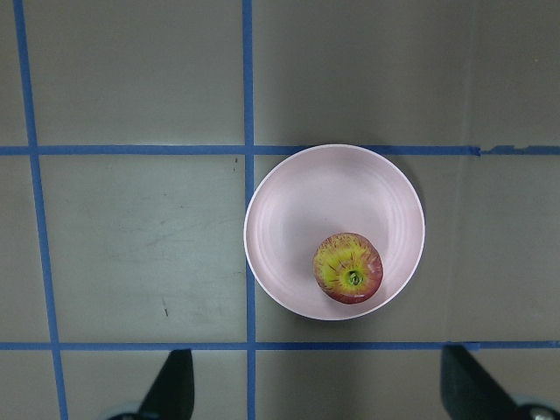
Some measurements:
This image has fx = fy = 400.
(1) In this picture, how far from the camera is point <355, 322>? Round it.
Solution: I'd estimate 49 cm.
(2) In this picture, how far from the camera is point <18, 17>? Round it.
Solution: I'd estimate 42 cm.
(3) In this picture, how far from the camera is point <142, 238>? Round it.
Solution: I'd estimate 47 cm.
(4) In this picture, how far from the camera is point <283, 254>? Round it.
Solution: I'd estimate 47 cm.
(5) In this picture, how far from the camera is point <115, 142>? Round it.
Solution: I'd estimate 45 cm.
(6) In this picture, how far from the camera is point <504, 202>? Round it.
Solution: I'd estimate 46 cm.
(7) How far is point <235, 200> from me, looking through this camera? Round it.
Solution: 46 cm or so.
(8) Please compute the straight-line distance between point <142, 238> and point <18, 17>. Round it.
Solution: 27 cm
